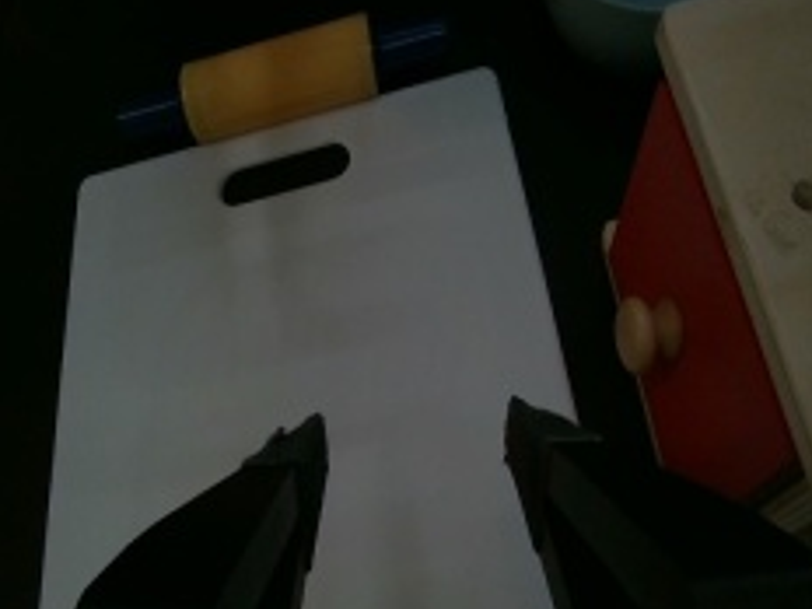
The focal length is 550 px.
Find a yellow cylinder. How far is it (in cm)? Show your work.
Position in the image: (323, 68)
Edge pixels: (183, 107), (369, 55)
Size in the image = sqrt((369 - 183)**2 + (107 - 55)**2) = 193 px
True size ~ 10.8 cm
Depth = focal length * true size / size in the image = 550 * 10.8 / 193 = 30.8 cm
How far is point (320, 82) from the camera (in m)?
0.31
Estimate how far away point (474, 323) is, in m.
0.28
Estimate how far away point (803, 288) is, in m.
0.15
